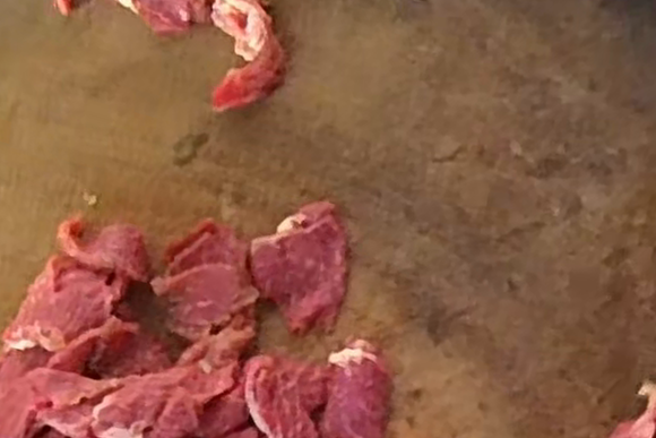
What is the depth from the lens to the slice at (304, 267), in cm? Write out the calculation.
Edge pixels: (304, 205), (304, 332)
True size across the line of sight ≈ 5.1 cm
Size in pixels = 332 − 205 = 127 px
Focal length ≈ 860 px
Distance from the camera = focal length × true size ÷ size in pixels = 860 × 5.1 ÷ 127 = 34.5 cm
